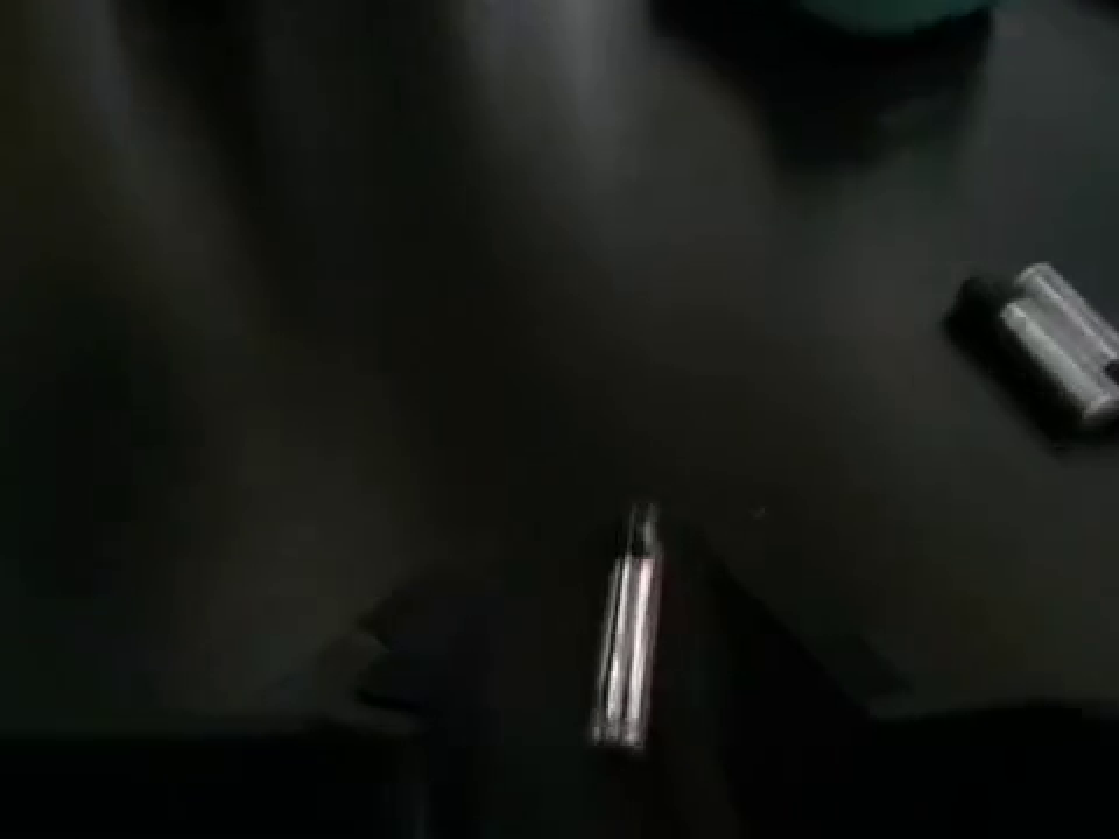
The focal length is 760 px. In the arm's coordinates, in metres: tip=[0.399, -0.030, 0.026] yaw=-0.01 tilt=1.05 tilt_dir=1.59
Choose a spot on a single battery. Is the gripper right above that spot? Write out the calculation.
Single battery: pixel (628, 628)
Going straight down, the gripper lands at: (578, 649)
Offset right in the picture ≈ 0.009 m
Offset up in the picture ≈ 0.003 m
Picture right, in the arm's axes = (cos(yaw), sin(yaw)) = (cos(-0.01), sin(-0.01)) = (1.000, -0.010)
Picture up, in the arm's axes = (-sin(yaw), cos(yaw)) = (0.010, 1.000)
Move = offset right × picture right + offset up × picture up = 0.009 × (1.000, -0.010) + 0.003 × (0.010, 1.000) = (0.009, 0.003) m
New position = tip + move = (0.399, -0.030) + (0.009, 0.003) = (0.408, -0.027) m
Distance to move = √(0.009² + 0.003²) = 0.009 m
Lined up (within 0.02 m)? 0.009 < 0.02, so yes
